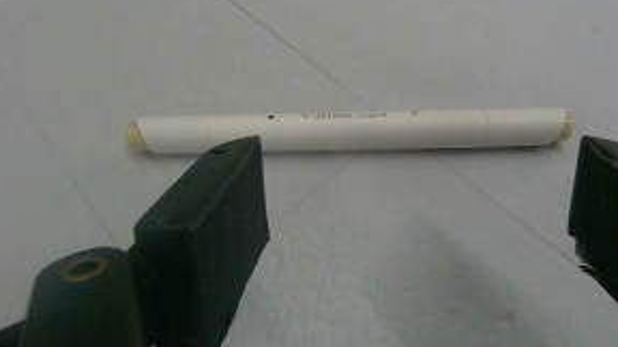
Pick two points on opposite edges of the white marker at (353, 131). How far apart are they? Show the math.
Real size ≈ 14.9 cm
Edge pixels: (127, 137), (571, 127)
Size in pixels = √((571 - 127)² + (137 - 127)²) = 444 px
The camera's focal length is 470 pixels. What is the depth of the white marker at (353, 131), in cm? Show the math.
Depth = focal length · real size / size in pixels = 470 · 14.9 / 444 = 15.8 cm
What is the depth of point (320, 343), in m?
0.126
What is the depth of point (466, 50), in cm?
19.1
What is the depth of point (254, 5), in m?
0.210
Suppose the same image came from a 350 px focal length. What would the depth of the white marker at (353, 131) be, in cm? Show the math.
Depth = focal length · real size / size in pixels = 350 · 14.9 / 444 = 11.7 cm
